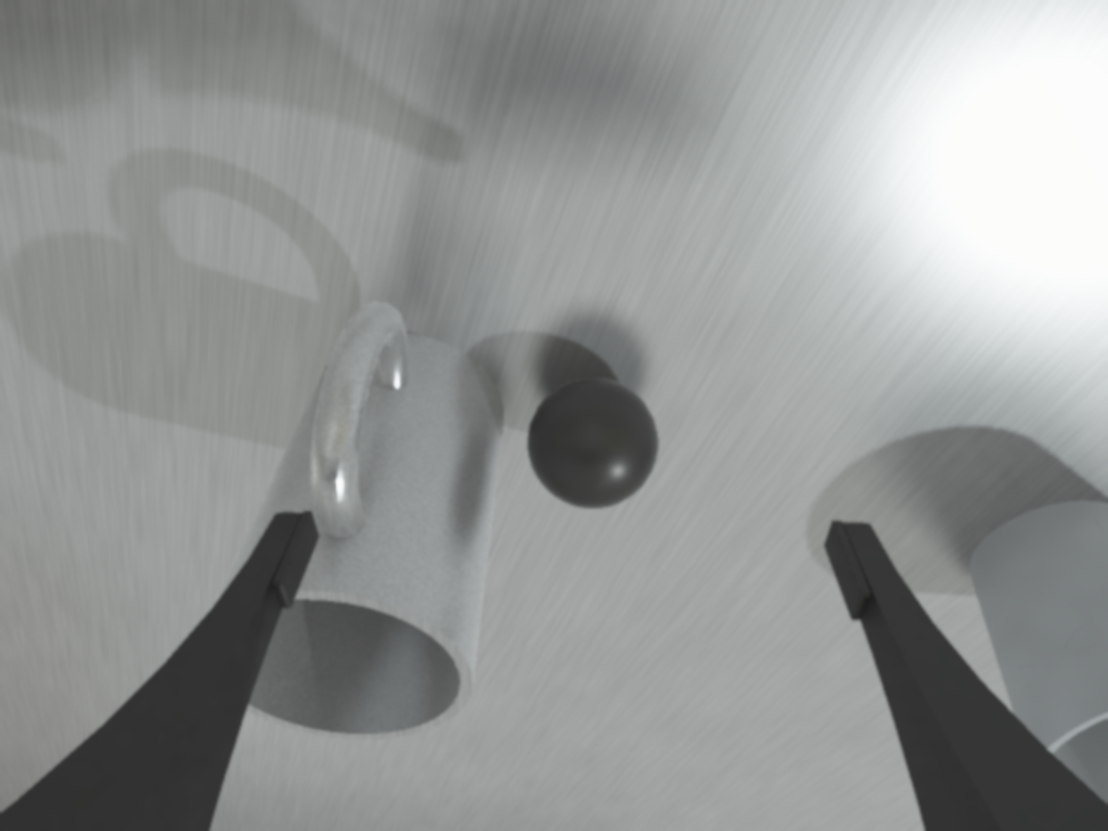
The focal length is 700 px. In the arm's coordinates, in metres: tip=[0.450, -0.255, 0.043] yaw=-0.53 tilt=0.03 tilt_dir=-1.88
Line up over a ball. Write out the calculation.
Ball: at (592, 444)
Where the gripper would land: (570, 273)
Offset right in the image ≈ 0.007 m
Offset up in the image ≈ -0.036 m
Image right, in the arm's axes = (cos(yaw), sin(yaw)) = (cos(-0.53), sin(-0.53)) = (0.863, -0.506)
Image up, in the arm's axes = (-sin(yaw), cos(yaw)) = (0.506, 0.863)
Move = offset right * image right + offset up * image up = 0.007 * (0.863, -0.506) + (-0.036) * (0.506, 0.863) = (-0.012, -0.035) m
Goal = tip + move = (0.450, -0.255) + (-0.012, -0.035) = (0.438, -0.290) m
Distance to move = sqrt((-0.012)^2 + (-0.035)^2) = 0.037 m
Lined up before moving (within 0.02 m)? 0.037 >= 0.02, so no
